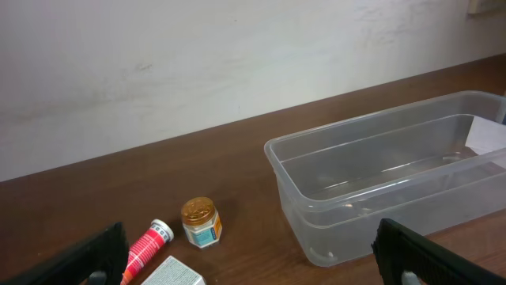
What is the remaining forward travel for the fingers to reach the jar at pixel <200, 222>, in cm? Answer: Approx. 15.2 cm
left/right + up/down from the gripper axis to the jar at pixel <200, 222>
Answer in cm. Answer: Left 6.1 cm; down 13.7 cm
